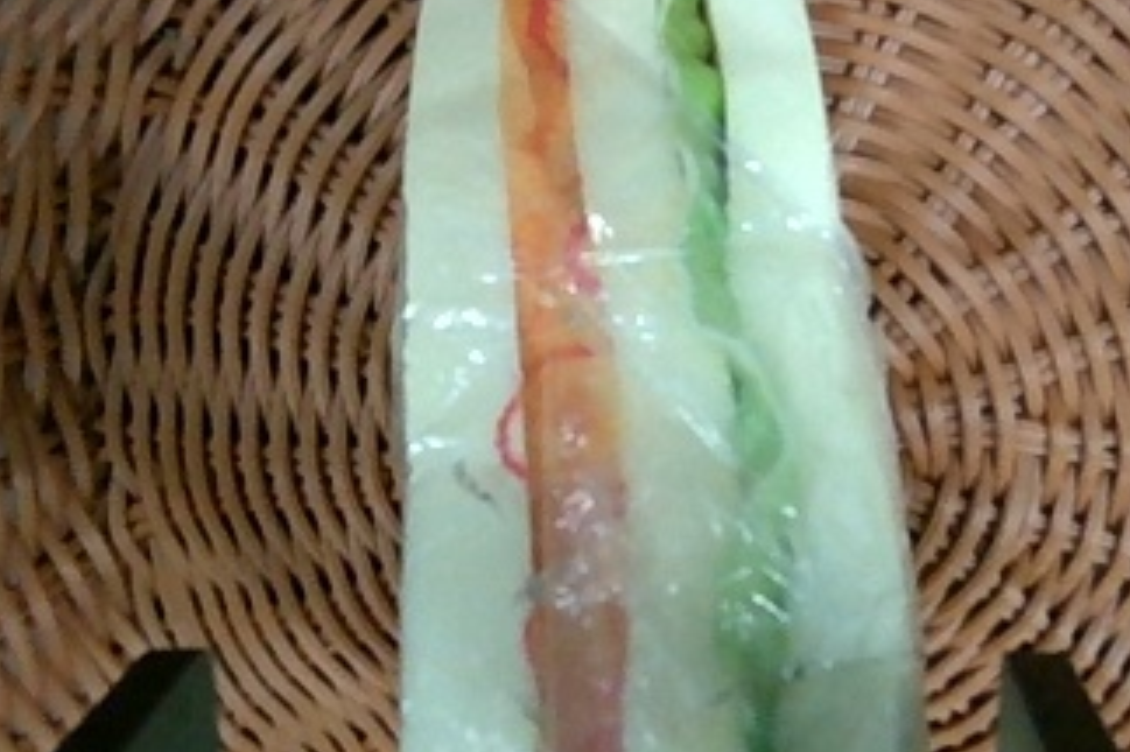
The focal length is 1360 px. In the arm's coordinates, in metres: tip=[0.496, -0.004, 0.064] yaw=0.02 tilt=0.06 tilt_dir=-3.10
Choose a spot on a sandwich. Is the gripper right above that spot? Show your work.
Sandwich: at (645, 578)
Going straight down, the gripper lands at: (618, 676)
Gap right in the image ≈ 0.008 m
Gap up in the image ≈ 0.027 m
Image right, in the arm's axes = (cos(yaw), sin(yaw)) = (cos(0.02), sin(0.02)) = (1.000, 0.020)
Image up, in the arm's axes = (-sin(yaw), cos(yaw)) = (-0.020, 1.000)
Move = gap right × image right + gap up × image up = 0.008 × (1.000, 0.020) + 0.027 × (-0.020, 1.000) = (0.007, 0.027) m
Goal = tip + move = (0.496, -0.004) + (0.007, 0.027) = (0.503, 0.023) m
Distance to move = √(0.007² + 0.027²) = 0.028 m
Lined up (within 0.02 m)? 0.028 ≥ 0.02, so no
